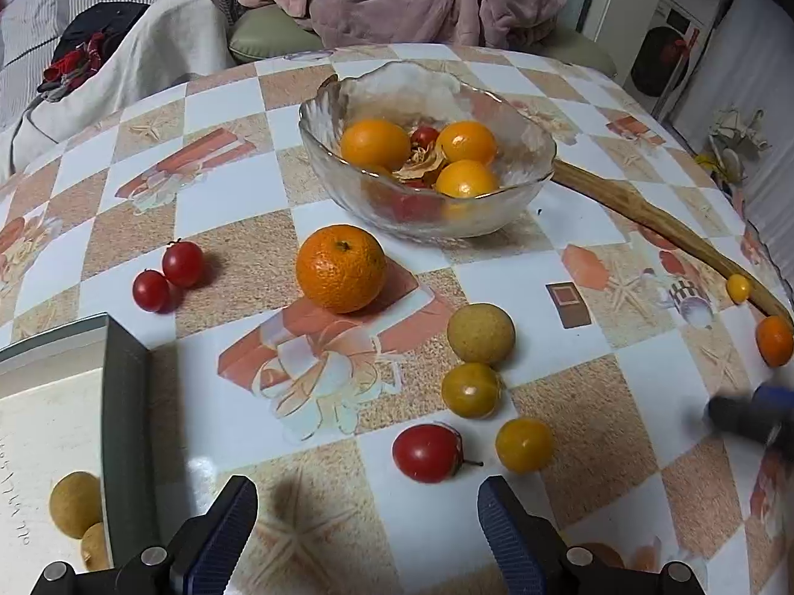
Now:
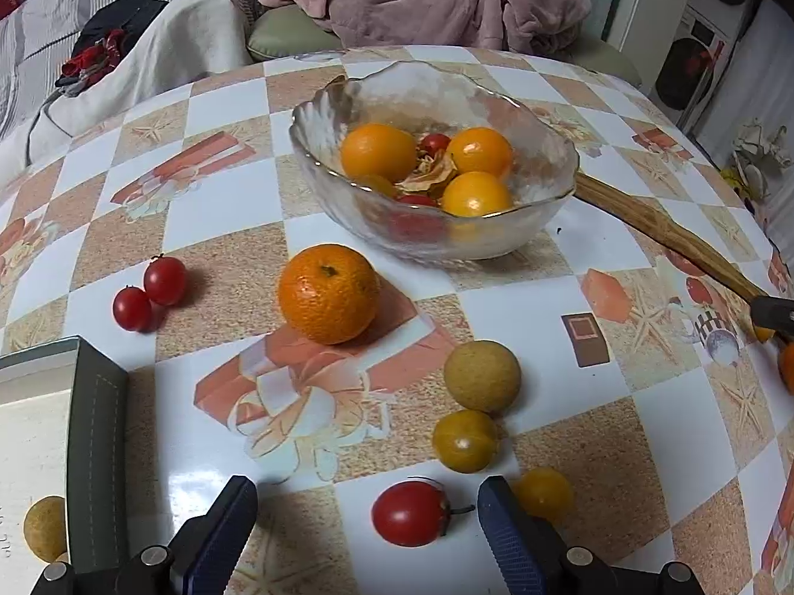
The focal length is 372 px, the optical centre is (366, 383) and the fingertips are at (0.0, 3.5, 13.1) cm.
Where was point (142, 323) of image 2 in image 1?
[161, 303]
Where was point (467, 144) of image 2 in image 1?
[455, 136]
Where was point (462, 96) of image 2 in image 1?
[448, 92]
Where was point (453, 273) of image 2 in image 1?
[447, 250]
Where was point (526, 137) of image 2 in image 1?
[508, 129]
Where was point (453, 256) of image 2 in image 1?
[447, 235]
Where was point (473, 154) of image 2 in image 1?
[461, 145]
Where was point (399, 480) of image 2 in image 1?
[416, 423]
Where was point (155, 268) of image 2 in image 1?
[174, 252]
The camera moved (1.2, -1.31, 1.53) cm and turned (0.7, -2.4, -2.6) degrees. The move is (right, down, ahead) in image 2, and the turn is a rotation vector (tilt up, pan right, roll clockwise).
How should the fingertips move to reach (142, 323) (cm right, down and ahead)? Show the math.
Same point in image 1: (161, 303)
Lens distortion: too large to triangulate
Depth ≈ 14.2 cm
Right of the camera ≈ -10.0 cm
Down from the camera ≈ -2.7 cm
From the fingertips = (right, down, depth) - fingertips = (-10.0, -2.7, 14.2) - (0.0, 3.5, 13.1) = (-10.0, -6.2, 1.1) cm
Between the fingers? no
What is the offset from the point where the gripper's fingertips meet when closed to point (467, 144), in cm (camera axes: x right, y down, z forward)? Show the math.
Same point in image 1: (455, 136)
Lens distortion: too large to triangulate
Depth ≈ 14.6 cm
Right of the camera ≈ 4.8 cm
Down from the camera ≈ -11.3 cm
From the fingertips = (right, down, depth) - fingertips = (4.8, -11.3, 14.6) - (0.0, 3.5, 13.1) = (4.8, -14.8, 1.5) cm
Between the fingers? no
